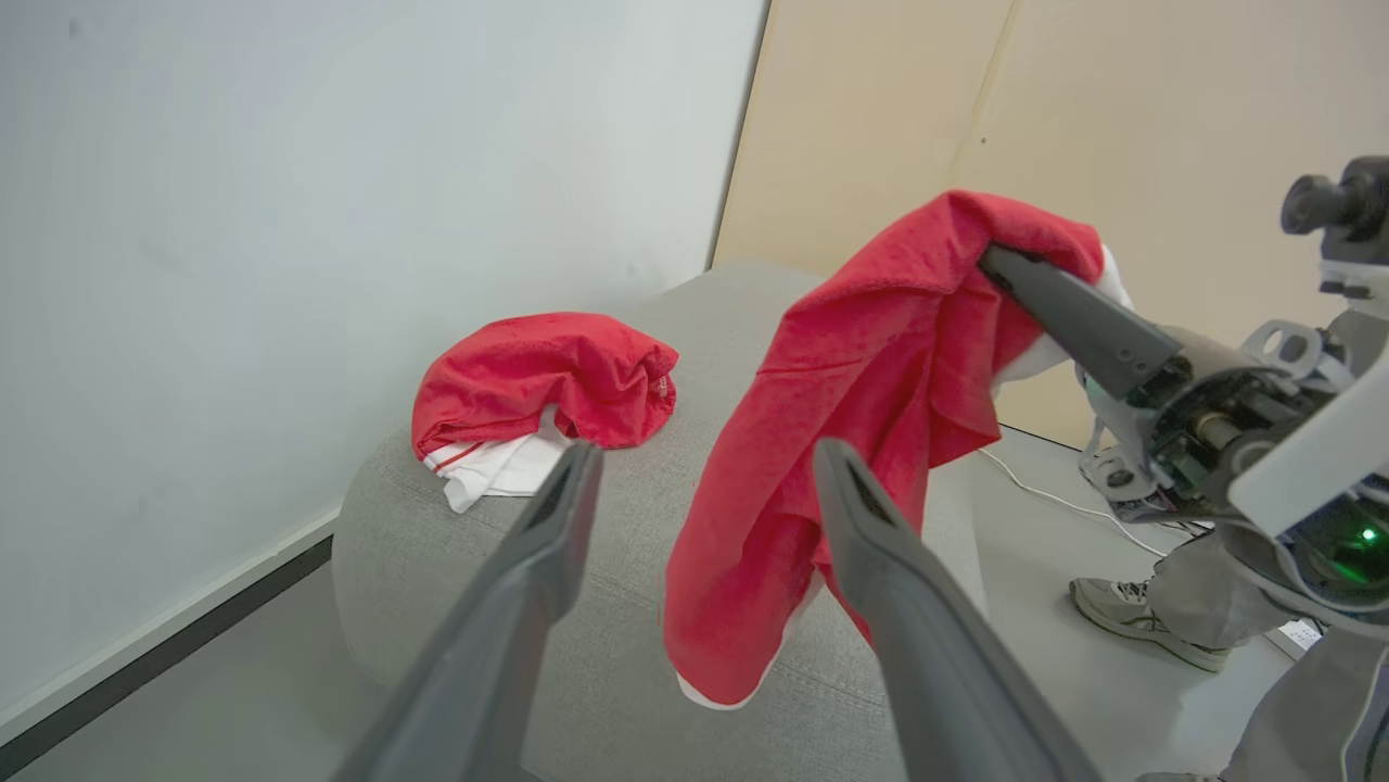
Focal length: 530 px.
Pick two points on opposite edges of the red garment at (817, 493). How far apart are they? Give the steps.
Physical size: about 23.6 cm
Edges: (696, 688), (1003, 198)
Size in pixels = sqrt((1003 - 696)^2 + (688 - 198)^2) = 578 px
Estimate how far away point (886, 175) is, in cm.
138.6
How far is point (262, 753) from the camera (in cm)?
49.6
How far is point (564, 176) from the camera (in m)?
0.88
